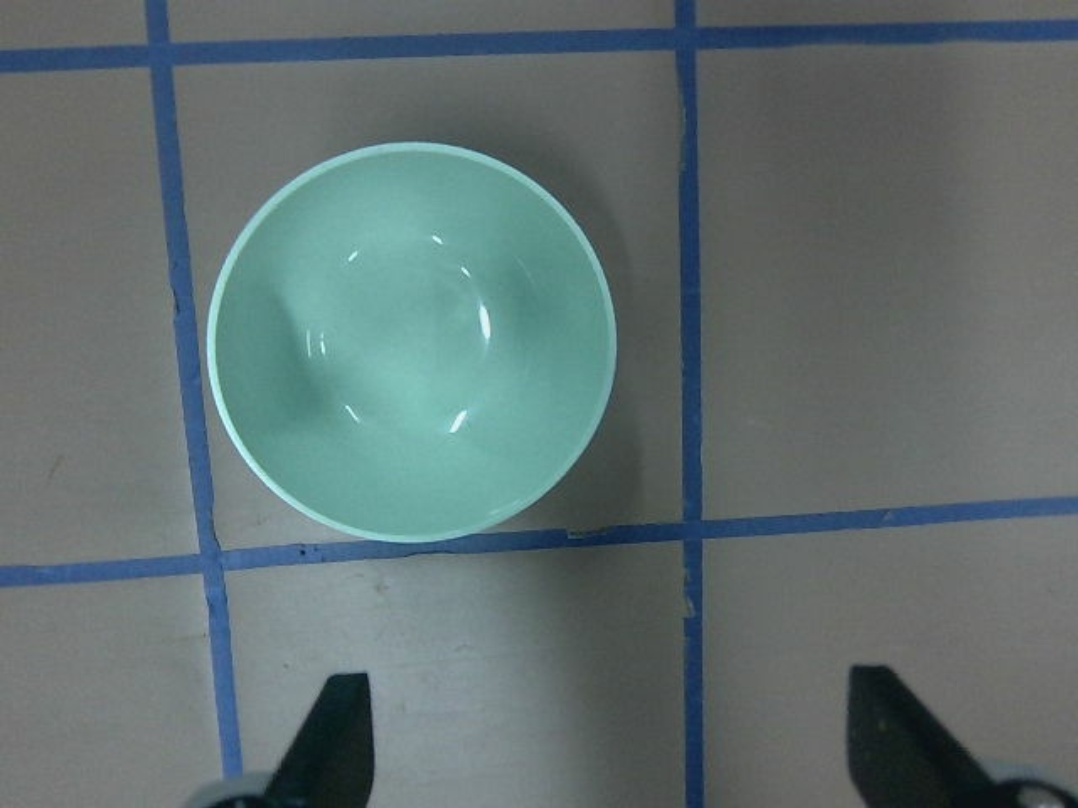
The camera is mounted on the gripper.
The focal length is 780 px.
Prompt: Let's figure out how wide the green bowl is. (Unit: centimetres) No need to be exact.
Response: 15

